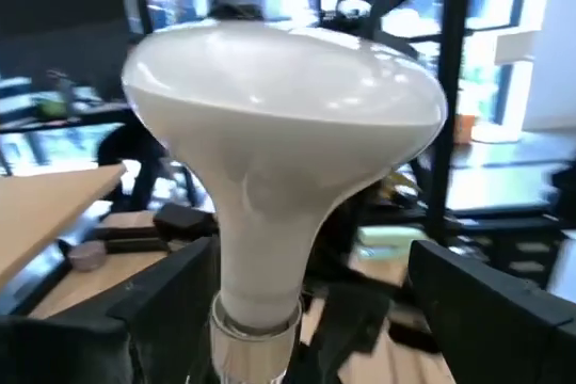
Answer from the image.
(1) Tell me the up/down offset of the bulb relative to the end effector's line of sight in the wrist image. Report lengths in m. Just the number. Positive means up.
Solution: 0.045
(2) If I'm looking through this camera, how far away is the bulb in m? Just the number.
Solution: 0.089
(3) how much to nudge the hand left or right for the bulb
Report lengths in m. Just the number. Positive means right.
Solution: -0.006
